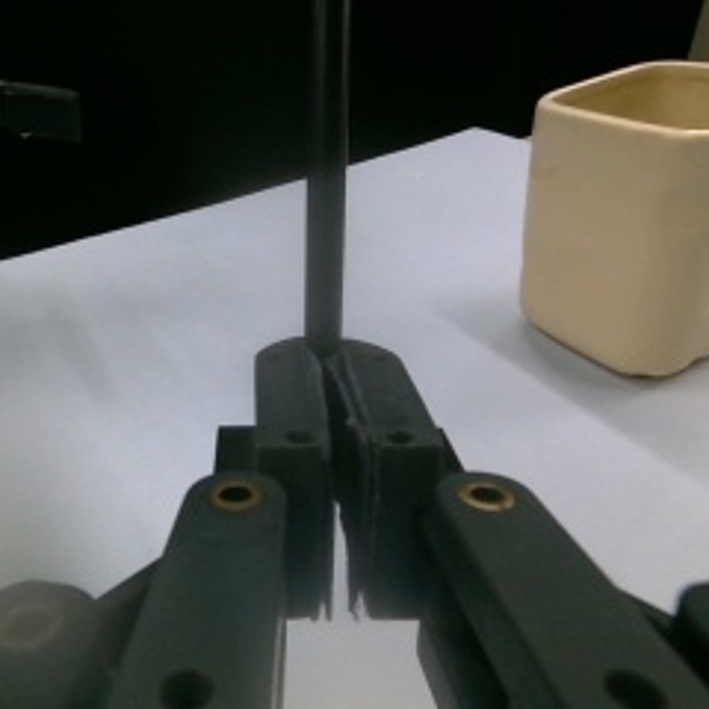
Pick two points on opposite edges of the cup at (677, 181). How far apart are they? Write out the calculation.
Physical size ≈ 13.6 cm
Edge pixels: (653, 374), (692, 63)
Apparent size = √((692 - 653)² + (374 - 63)²) = 313 px
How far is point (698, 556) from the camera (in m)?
0.206
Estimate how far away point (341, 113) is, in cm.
8.4
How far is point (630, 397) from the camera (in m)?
0.271
